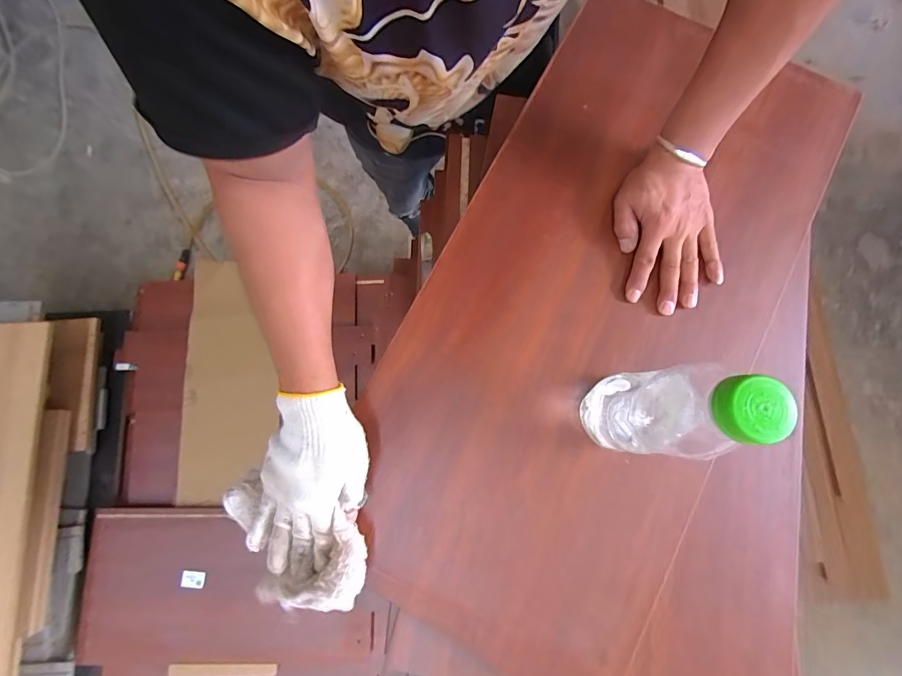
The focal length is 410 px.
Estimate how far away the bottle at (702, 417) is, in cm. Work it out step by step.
Edges: (579, 412), (798, 412)
True size: about 17.5 cm
Size in the image = 798 - 579 = 219 px
Depth = focal length * true size / size in the image = 410 * 17.5 / 219 = 32.8 cm
